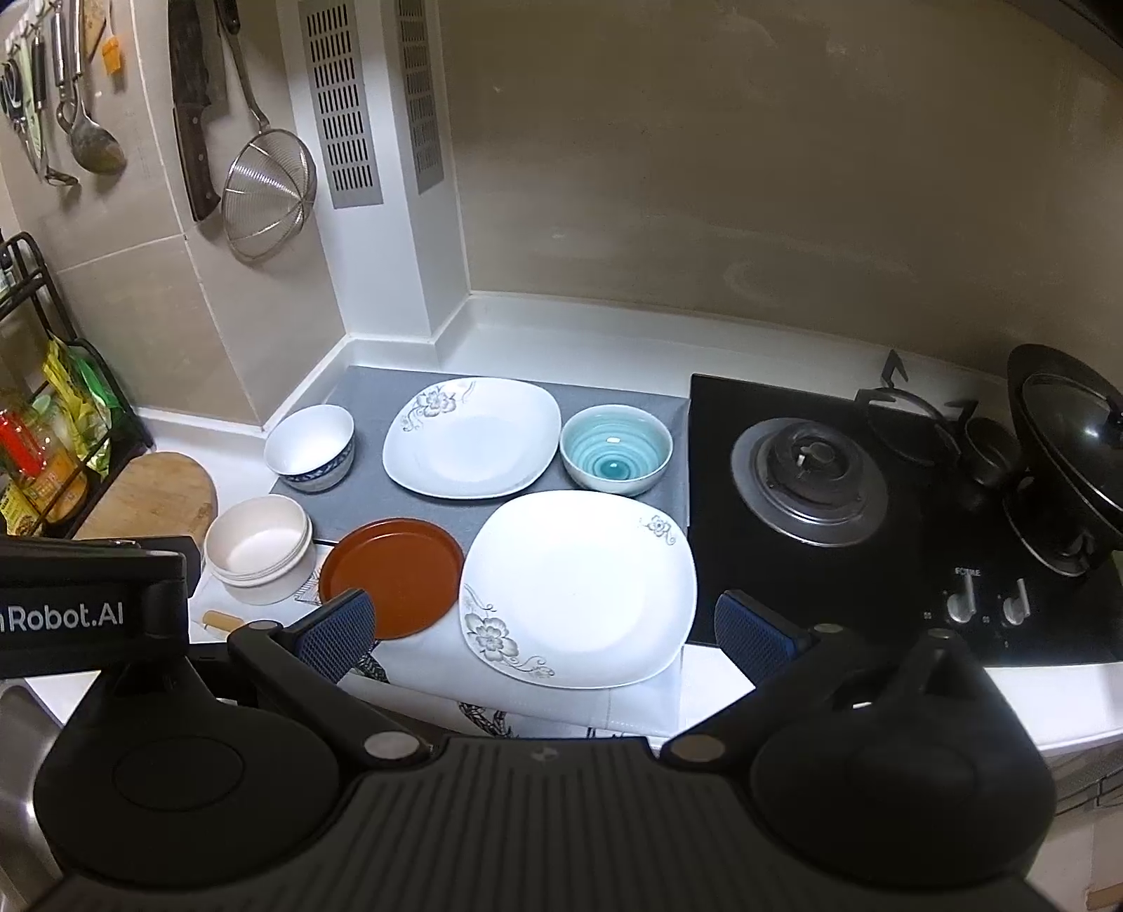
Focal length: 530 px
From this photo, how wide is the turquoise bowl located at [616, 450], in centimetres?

12.6 cm

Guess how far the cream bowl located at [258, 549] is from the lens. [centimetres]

53.0 cm

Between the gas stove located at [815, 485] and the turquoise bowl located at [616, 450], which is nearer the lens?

the gas stove

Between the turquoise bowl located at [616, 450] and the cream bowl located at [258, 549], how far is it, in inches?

17.1 in

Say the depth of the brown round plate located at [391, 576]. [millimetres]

511 mm

